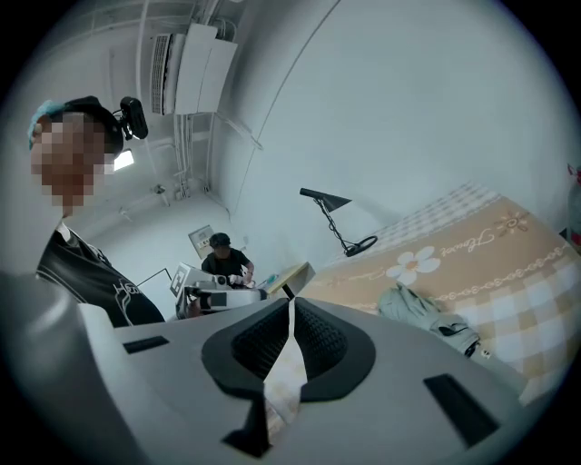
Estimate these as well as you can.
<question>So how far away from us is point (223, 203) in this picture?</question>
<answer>106.0 inches</answer>
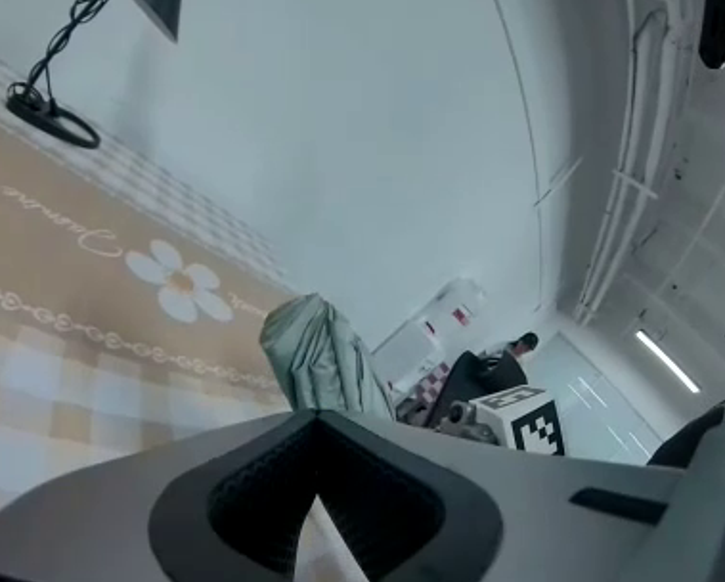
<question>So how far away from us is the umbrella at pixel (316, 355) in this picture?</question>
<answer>7.8 inches</answer>
